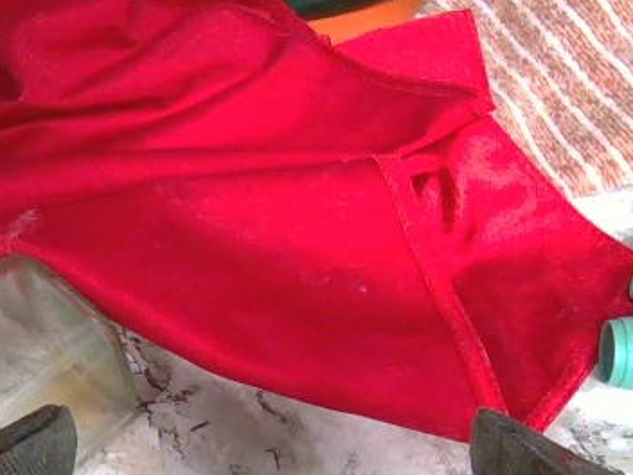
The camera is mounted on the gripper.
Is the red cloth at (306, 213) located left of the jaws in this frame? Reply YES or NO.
NO.
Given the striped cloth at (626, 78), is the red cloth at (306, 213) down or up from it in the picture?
Down.
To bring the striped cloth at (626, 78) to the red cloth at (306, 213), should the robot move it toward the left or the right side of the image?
Left.
